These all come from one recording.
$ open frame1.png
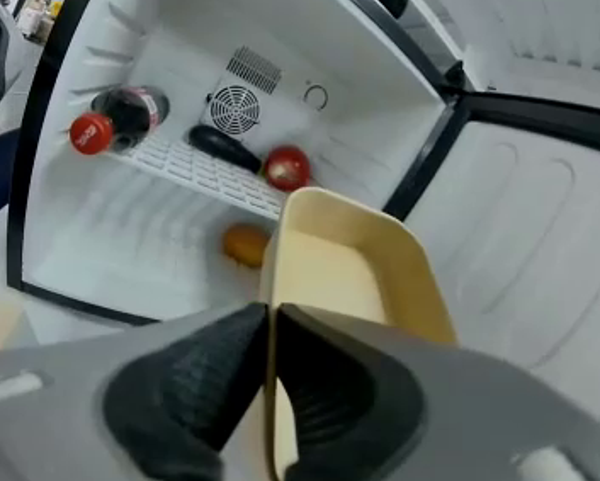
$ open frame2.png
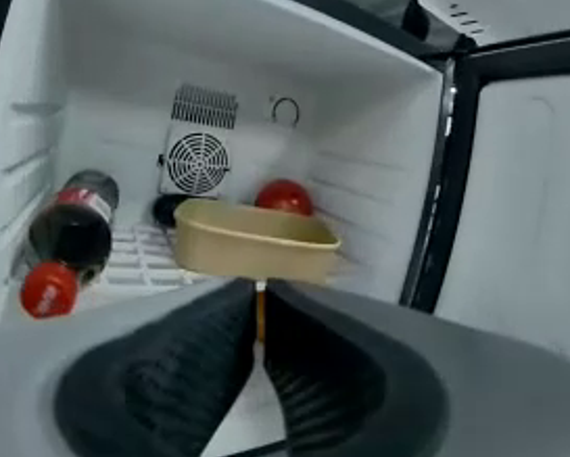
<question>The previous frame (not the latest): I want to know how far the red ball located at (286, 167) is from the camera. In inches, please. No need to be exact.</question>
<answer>approximately 17 inches</answer>
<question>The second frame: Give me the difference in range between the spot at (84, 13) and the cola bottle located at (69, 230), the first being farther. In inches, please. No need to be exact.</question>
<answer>approximately 1 inch</answer>
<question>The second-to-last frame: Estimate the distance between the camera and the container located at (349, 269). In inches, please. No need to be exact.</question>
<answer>approximately 7 inches</answer>
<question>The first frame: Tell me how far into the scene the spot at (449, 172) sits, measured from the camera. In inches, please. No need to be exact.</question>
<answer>approximately 10 inches</answer>
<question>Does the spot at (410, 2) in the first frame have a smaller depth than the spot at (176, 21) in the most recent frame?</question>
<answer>no</answer>
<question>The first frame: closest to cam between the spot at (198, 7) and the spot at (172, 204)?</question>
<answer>the spot at (198, 7)</answer>
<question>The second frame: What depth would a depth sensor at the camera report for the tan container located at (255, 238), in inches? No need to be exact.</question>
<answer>approximately 11 inches</answer>
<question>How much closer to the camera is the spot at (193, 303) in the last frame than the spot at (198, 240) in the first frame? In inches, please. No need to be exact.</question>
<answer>15 inches</answer>
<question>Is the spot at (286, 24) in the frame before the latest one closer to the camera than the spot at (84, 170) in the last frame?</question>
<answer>yes</answer>
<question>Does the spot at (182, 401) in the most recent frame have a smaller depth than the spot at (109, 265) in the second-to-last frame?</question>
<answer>yes</answer>
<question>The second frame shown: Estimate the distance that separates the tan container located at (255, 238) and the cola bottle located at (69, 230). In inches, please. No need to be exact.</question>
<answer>approximately 6 inches</answer>
